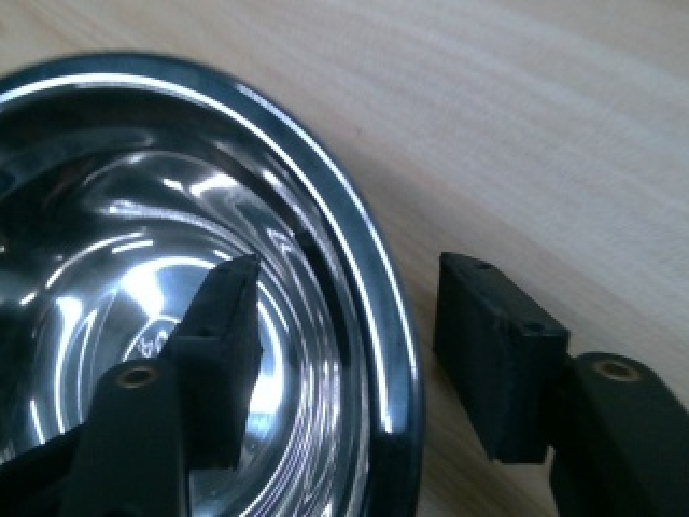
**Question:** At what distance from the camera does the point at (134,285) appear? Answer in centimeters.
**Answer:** 11.4 centimeters

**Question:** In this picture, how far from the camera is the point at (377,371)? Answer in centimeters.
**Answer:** 8.1 centimeters

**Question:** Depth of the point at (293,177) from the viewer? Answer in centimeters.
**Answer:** 9.1 centimeters

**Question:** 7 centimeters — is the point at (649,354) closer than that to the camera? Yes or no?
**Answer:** no

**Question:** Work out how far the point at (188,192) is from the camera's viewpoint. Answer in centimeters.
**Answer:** 10.3 centimeters

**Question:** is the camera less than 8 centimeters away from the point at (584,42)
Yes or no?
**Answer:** no

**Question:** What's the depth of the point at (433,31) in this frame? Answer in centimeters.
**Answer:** 13.1 centimeters

